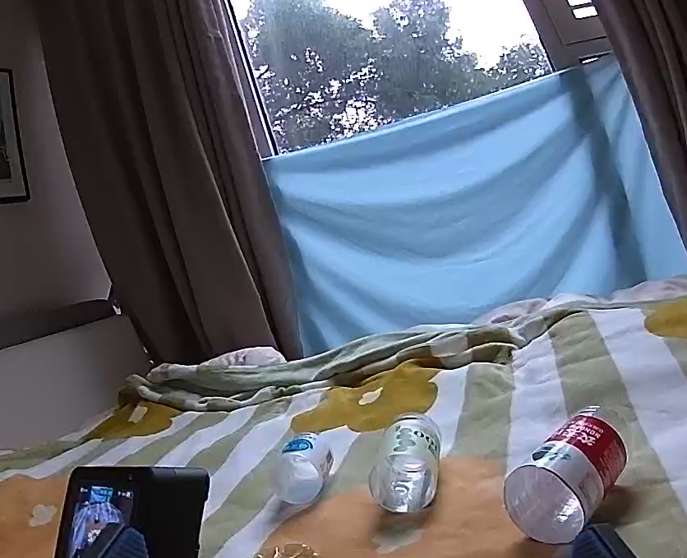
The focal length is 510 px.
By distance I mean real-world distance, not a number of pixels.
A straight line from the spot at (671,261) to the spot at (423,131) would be 0.67 metres long.
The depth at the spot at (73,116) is 1.31 metres.
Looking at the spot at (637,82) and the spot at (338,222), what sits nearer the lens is the spot at (637,82).
